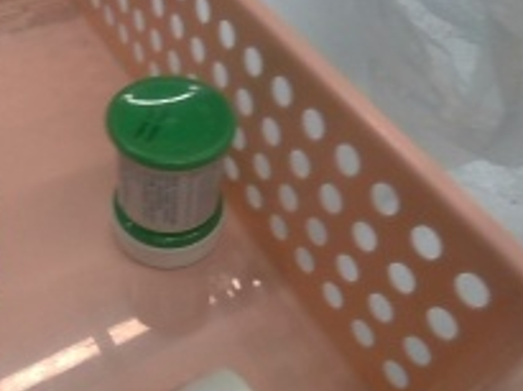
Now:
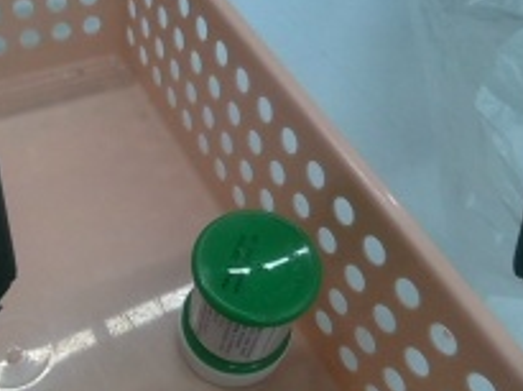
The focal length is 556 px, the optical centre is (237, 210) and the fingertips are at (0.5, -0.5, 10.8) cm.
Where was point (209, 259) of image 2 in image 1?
[121, 109]
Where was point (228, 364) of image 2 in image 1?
[159, 237]
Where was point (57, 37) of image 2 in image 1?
out of view
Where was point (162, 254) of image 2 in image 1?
[102, 155]
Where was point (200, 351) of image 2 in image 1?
[130, 227]
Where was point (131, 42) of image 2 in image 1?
out of view
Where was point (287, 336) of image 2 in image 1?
[217, 207]
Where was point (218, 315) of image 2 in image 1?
[133, 166]
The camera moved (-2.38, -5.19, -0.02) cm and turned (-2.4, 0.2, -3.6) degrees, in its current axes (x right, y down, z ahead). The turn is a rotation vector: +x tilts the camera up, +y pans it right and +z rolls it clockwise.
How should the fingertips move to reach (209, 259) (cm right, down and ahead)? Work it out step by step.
In image 1: (121, 109)
Lens distortion: small
Corrected for the turn = (121, 109) rotated by (2.4, -0.2, 3.6) degrees = (125, 77)
Shift in y = 77 − 259 = -182 px
Pixels from centre = 77 − 210 = -133 px
Depth = (focal length × move down − pixels from centre × move ahead) / shift = (556 × (-5.19) − (-133) × (-0.02)) / (-182) = (-2885.64 − 2.66) / (-182) = -2888.3 / (-182) = 15.9 cm
Right of the camera = (x − centre x) × depth / focal length = (209 − 237) × 15.9 / 556 = -0.8 cm
Down from the camera = (y − centre y) × depth / focal length = (259 − 210) × 15.9 / 556 = 1.4 cm
From the fingertips = (right, down, depth) − fingertips = (-0.8, 1.4, 15.9) − (0.5, -0.5, 10.8) = (-1.3, 1.9, 5.1) cm
If I closed now, would that point be between the fingertips? no
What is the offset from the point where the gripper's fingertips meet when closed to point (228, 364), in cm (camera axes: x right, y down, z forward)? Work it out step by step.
In image 1: (159, 237)
Lens distortion: small
Corrected for the turn = (159, 237) rotated by (2.4, -0.2, 3.6) degrees = (156, 209)
Shift in y = 209 − 364 = -155 px
Pixels from centre = 209 − 210 = -1 px
Depth = (focal length × move down − pixels from centre × move ahead) / shift = (556 × (-5.19) − (-1) × (-0.02)) / (-155) = (-2885.64 − 0.02) / (-155) = -2885.66 / (-155) = 18.6 cm
Right of the camera = (x − centre x) × depth / focal length = (228 − 237) × 18.6 / 556 = -0.3 cm
Down from the camera = (y − centre y) × depth / focal length = (364 − 210) × 18.6 / 556 = 5.2 cm
From the fingertips = (right, down, depth) − fingertips = (-0.3, 5.2, 18.6) − (0.5, -0.5, 10.8) = (-0.8, 5.7, 7.8) cm
If I closed now, would that point be between the fingertips? no
